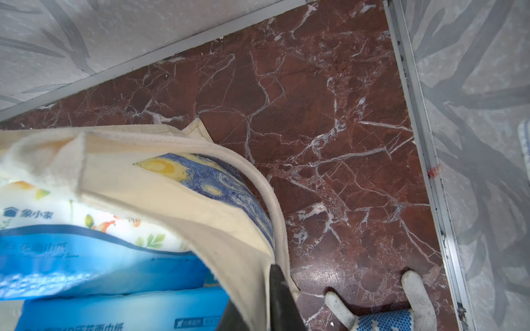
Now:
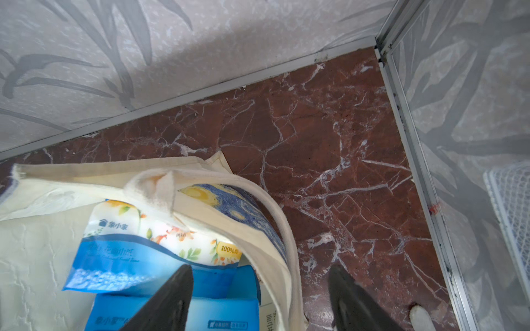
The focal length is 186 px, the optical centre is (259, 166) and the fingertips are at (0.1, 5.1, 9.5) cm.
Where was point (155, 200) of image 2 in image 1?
[48, 178]
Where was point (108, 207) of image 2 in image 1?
[17, 190]
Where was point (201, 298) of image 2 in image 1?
[165, 293]
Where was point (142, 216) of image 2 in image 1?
[71, 200]
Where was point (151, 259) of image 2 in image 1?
[96, 253]
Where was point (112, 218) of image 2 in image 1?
[25, 205]
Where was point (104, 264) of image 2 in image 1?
[24, 265]
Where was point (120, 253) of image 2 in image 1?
[48, 249]
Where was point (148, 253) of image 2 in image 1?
[90, 245]
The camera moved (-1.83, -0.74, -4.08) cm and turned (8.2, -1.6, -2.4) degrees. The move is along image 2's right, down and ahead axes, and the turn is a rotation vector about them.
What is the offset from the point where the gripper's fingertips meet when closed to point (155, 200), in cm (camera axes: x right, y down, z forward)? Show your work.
In image 1: (48, 178)
Lens distortion: small
Corrected for the turn = (48, 178) rotated by (-8.2, 1.6, 2.4) degrees = (55, 196)
Parallax in x = 55 - 155 = -100 px
Pixels from centre = 55 - 259 = -204 px
Depth = (focal length * move right - pixels from centre * move ahead) / parallax = (186 * (-1.83) - (-204) * (-4.08)) / (-100) = (-340.38 - 832.32) / (-100) = -1172.7 / (-100) = 11.7 cm
Right of the camera = (x - centre x) * depth / focal length = (155 - 259) * 11.7 / 186 = -6.5 cm
Down from the camera = (y - centre y) * depth / focal length = (200 - 166) * 11.7 / 186 = 2.1 cm
From the fingertips = (right, down, depth) - fingertips = (-6.5, 2.1, 11.7) - (0.1, 5.1, 9.5) = (-6.6, -3.0, 2.2) cm
Between the fingers? no
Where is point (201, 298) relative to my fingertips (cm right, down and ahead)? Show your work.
In image 1: (165, 293)
Lens distortion: small
Corrected for the turn = (165, 293) rotated by (-8.2, 1.6, 2.4) degrees = (155, 330)
Parallax in x = 155 - 201 = -46 px
Pixels from centre = 155 - 259 = -104 px
Depth = (focal length * move right - pixels from centre * move ahead) / parallax = (186 * (-1.83) - (-104) * (-4.08)) / (-46) = (-340.38 - 424.32) / (-46) = -764.7 / (-46) = 16.6 cm
Right of the camera ≈ -5.2 cm
Down from the camera ≈ 11.0 cm
From the fingertips = (right, down, depth) - fingertips = (-5.2, 11.0, 16.6) - (0.1, 5.1, 9.5) = (-5.3, 5.9, 7.1) cm
Between the fingers? no
